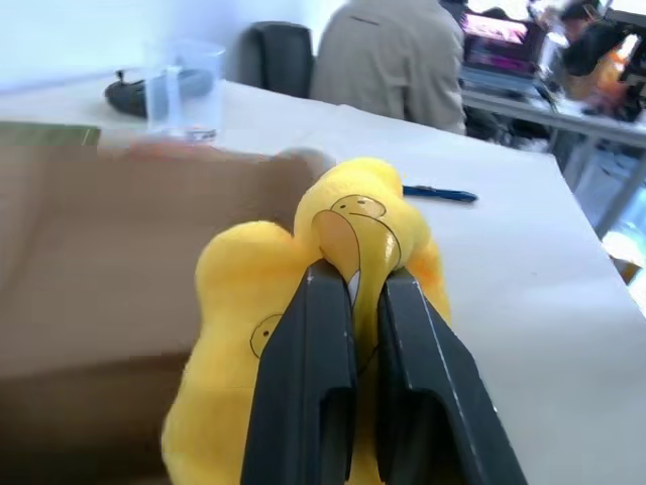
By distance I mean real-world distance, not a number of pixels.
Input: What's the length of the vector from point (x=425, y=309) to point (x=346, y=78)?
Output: 99.7 cm
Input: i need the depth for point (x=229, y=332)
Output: 9.8 cm
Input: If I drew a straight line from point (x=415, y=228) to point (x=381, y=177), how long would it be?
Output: 2.9 cm
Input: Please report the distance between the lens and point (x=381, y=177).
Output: 11.5 cm
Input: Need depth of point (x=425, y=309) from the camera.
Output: 6.9 cm
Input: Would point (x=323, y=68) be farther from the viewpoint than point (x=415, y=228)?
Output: Yes
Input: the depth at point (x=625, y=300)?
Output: 37.7 cm
